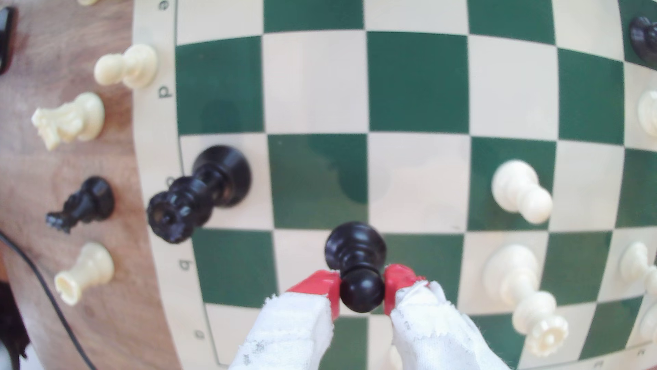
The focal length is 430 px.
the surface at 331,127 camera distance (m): 0.150
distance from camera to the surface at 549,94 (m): 0.140
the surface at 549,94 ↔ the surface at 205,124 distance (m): 0.132
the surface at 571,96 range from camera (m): 0.139
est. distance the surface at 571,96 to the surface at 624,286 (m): 0.100
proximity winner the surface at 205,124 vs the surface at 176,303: surface at 205,124
